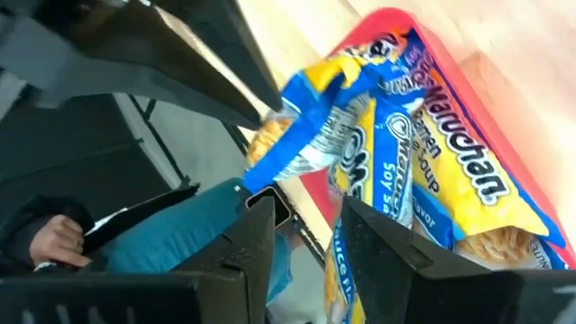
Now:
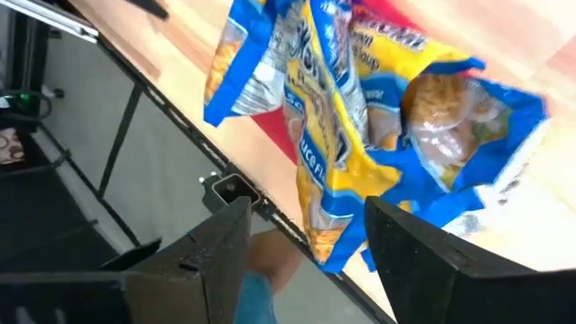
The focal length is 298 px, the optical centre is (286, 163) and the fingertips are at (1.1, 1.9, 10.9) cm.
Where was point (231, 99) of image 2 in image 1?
[273, 171]
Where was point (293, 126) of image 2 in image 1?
[332, 197]
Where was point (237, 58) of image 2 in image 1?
[285, 137]
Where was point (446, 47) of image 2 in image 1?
[531, 217]
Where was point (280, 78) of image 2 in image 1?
[328, 158]
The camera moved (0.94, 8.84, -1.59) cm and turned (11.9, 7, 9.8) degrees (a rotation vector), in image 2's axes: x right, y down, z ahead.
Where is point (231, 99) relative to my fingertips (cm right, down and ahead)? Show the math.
In image 1: (273, 171)
Lens distortion: small
With the camera's turn undone = (273, 171) rotated by (-11.9, -7, -9.8) degrees = (242, 240)
Disparity in y = 240 - 99 = 141 px
Pixels from centre = 240 - 163 = 77 px
Depth = (focal length * move down - pixels from centre * move ahead) / disparity = (298 * 8.84 - 77 * (-1.59)) / 141 = (2634.32 - (-122.43)) / 141 = 2756.75 / 141 = 19.6 cm
Right of the camera = (x - centre x) * depth / focal length = (231 - 286) * 19.6 / 298 = -3.6 cm
Down from the camera = (y - centre y) * depth / focal length = (99 - 163) * 19.6 / 298 = -4.2 cm
Offset = (right, down, depth) - fingertips = (-3.6, -4.2, 19.6) - (1.1, 1.9, 10.9) = (-4.7, -6.1, 8.7) cm
Between the fingers? no
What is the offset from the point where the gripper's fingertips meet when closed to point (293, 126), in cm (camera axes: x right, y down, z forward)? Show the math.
In image 1: (332, 197)
Lens distortion: small
With the camera's turn undone = (332, 197) rotated by (-11.9, -7, -9.8) degrees = (307, 255)
Disparity in y = 255 - 126 = 129 px
Pixels from centre = 255 - 163 = 92 px
Depth = (focal length * move down - pixels from centre * move ahead) / disparity = (298 * 8.84 - 92 * (-1.59)) / 129 = (2634.32 - (-146.28)) / 129 = 2780.6 / 129 = 21.6 cm
Right of the camera = (x - centre x) * depth / focal length = (293 - 286) * 21.6 / 298 = 0.5 cm
Down from the camera = (y - centre y) * depth / focal length = (126 - 163) * 21.6 / 298 = -2.7 cm
Offset = (right, down, depth) - fingertips = (0.5, -2.7, 21.6) - (1.1, 1.9, 10.9) = (-0.6, -4.6, 10.7) cm
Between the fingers? no
